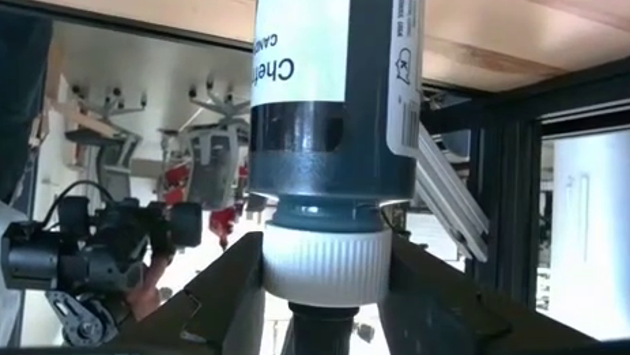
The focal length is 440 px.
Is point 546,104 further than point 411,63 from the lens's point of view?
Yes

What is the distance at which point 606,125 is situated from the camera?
0.286 m

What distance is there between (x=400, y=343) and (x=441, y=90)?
0.227m

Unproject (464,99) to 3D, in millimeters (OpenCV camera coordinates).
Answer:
(99, -51, 301)

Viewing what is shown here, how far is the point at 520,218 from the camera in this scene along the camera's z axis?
273 mm

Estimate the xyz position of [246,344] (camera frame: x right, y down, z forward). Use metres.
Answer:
(-0.012, 0.030, 0.079)

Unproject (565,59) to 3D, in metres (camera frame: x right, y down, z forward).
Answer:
(0.120, -0.057, 0.220)

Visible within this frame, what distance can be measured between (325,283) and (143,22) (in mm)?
171

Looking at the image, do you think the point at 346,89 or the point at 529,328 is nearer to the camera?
the point at 529,328

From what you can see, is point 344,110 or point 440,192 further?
point 440,192

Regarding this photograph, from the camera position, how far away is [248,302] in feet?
0.257

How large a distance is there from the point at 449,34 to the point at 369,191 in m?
0.141

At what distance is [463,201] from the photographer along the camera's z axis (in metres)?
0.275

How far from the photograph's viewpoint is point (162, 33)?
21.5 cm

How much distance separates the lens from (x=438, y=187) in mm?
267

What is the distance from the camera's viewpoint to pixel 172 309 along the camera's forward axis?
0.067 metres

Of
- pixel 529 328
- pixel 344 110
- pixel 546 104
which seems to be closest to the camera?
pixel 529 328

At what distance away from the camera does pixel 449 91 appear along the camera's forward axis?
11.20 inches

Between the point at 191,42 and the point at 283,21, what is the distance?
6.11 inches

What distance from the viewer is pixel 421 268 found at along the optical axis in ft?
0.273

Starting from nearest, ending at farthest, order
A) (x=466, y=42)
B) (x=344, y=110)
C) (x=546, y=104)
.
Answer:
(x=344, y=110), (x=466, y=42), (x=546, y=104)

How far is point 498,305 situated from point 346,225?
0.030 metres
